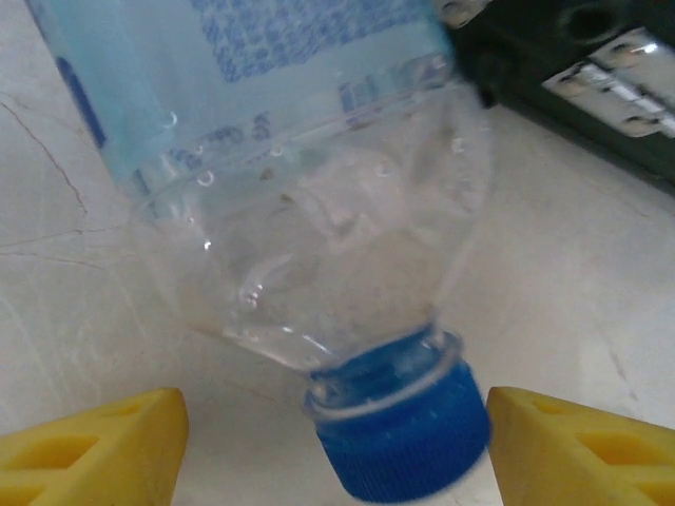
- d(the case at 575,90, the bottle at 316,200) (millimetres): 79
- real distance the worktop at 591,306 to point 258,458 (millimetres): 109
- the worktop at 591,306 distance from viewpoint (millimetres): 129
- range to the bottle at 316,200 (millimetres): 52
- the case at 575,90 distance from viewpoint (millimetres): 95
